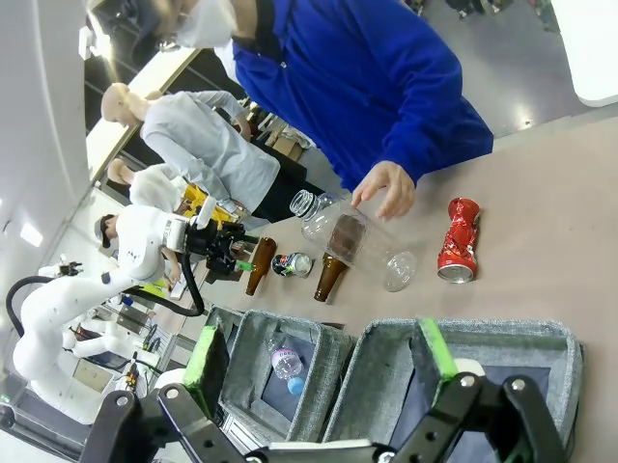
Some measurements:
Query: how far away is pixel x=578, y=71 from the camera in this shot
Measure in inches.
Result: approx. 17.3 inches
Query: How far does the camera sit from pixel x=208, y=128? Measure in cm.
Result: approx. 138.1 centimetres
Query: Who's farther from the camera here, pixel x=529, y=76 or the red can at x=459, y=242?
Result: pixel x=529, y=76
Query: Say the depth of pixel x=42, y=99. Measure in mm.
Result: approx. 2456 millimetres
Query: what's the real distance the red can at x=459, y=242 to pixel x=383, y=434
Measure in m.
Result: approx. 0.288 metres
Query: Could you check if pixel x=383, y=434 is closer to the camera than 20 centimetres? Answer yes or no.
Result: no
